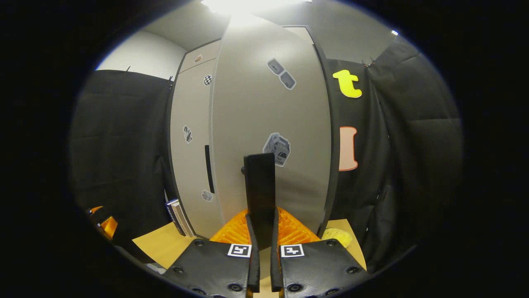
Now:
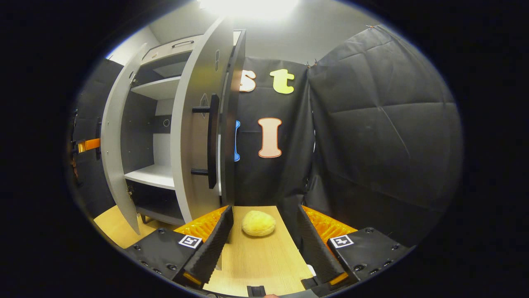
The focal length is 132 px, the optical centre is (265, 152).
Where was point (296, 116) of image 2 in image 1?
[368, 124]
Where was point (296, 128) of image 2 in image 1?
[369, 137]
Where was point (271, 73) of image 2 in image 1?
[334, 75]
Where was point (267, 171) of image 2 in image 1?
[342, 184]
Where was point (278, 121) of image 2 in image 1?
[354, 130]
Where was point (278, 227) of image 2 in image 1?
[352, 241]
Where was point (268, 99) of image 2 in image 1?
[340, 105]
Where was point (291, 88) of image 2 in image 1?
[358, 91]
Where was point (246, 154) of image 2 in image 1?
hidden
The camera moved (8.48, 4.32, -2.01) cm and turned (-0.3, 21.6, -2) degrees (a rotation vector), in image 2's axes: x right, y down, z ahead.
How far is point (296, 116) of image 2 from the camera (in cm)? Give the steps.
Match in image 1: (368, 124)
Lens distortion: too large to triangulate
Estimated depth ≈ 43.0 cm
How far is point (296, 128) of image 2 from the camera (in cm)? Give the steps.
Match in image 1: (369, 137)
Lens distortion: too large to triangulate
Estimated depth ≈ 43.0 cm
